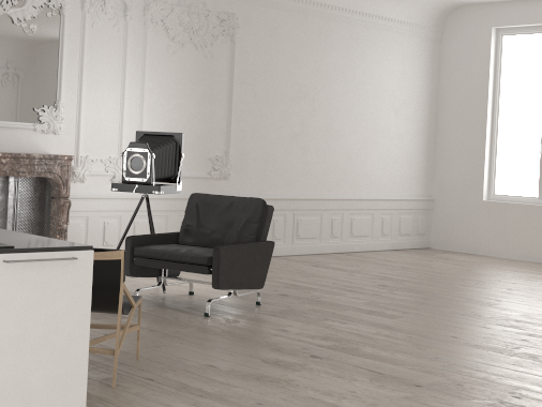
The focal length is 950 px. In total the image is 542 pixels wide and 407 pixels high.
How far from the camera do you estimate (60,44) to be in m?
9.98

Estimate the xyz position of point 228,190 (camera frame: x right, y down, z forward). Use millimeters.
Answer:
(-539, -172, 11987)

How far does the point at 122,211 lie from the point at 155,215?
504 millimetres

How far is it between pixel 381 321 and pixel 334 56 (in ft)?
19.7

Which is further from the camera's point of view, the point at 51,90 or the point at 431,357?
the point at 51,90

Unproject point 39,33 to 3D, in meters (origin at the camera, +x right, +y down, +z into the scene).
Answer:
(-2.45, -1.79, 9.78)

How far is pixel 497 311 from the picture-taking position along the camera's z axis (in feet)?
30.0

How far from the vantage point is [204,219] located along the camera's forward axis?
865 cm

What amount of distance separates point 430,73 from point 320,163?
291 centimetres

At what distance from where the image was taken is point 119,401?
508 cm

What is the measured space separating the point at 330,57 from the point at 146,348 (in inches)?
300

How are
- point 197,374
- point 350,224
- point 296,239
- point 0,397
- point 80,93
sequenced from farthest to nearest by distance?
point 350,224
point 296,239
point 80,93
point 197,374
point 0,397

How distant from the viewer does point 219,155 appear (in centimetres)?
1179

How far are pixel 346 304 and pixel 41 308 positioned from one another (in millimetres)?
5021

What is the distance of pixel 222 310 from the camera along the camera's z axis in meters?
8.20

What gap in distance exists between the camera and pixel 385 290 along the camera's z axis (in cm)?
1005

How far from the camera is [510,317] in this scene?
880cm

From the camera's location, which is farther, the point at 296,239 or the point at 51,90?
the point at 296,239

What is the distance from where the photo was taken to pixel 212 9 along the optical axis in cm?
1155

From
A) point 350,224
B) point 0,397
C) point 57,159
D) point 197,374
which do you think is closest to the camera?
point 0,397

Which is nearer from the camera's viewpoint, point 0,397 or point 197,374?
point 0,397

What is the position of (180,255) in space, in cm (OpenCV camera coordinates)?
(-75, 43, 786)

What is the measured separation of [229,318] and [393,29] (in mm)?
7631
